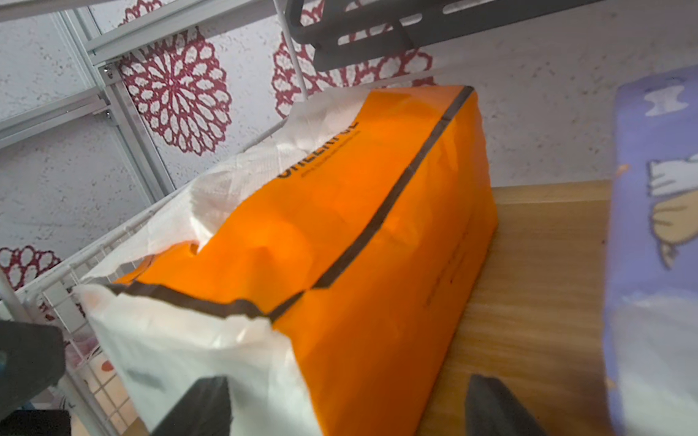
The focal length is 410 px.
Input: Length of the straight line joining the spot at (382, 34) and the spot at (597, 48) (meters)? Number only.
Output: 0.187
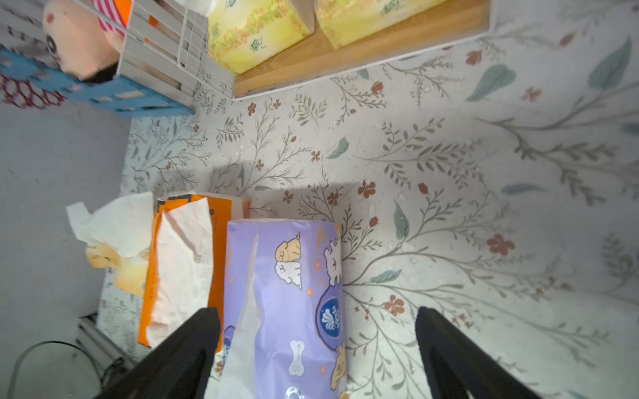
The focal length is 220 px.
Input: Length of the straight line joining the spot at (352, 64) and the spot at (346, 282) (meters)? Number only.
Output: 0.204
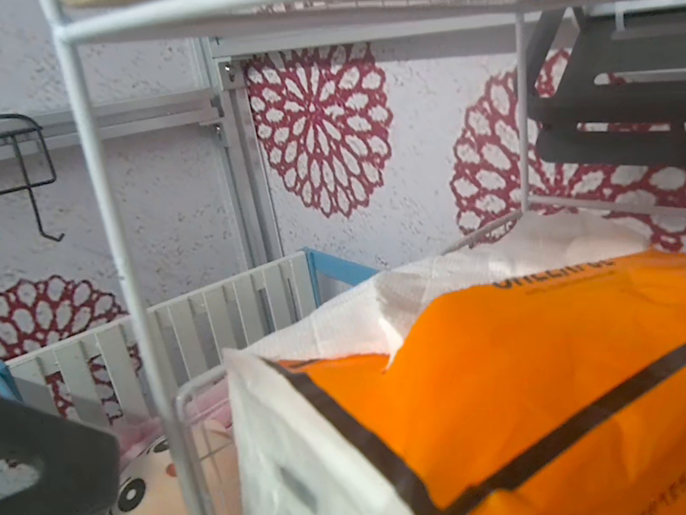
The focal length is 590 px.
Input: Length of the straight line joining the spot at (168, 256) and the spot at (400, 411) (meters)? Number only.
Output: 0.601
